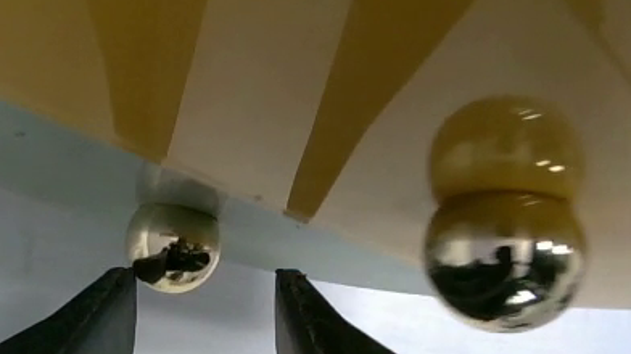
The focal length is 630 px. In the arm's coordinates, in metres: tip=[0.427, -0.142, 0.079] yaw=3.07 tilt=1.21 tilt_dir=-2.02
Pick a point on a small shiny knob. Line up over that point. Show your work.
Small shiny knob: at (174, 245)
Where the gripper would land: (196, 281)
Gap right in the image: about -0.006 m
Gap up in the image: about 0.009 m
Image right, in the arm's axes = (cos(yaw), sin(yaw)) = (cos(3.07), sin(3.07)) = (-0.997, 0.072)
Image up, in the arm's axes = (-sin(yaw), cos(yaw)) = (-0.072, -0.997)
Move = gap right * image right + gap up * image up = -0.006 * (-0.997, 0.072) + 0.009 * (-0.072, -0.997) = (0.005, -0.009) m
New position = tip + move = (0.427, -0.142) + (0.005, -0.009) = (0.432, -0.151) m
Length of the move = sqrt(0.005^2 + (-0.009)^2) = 0.010 m
Lined up before moving (within 0.02 m)? 0.010 < 0.02, so yes
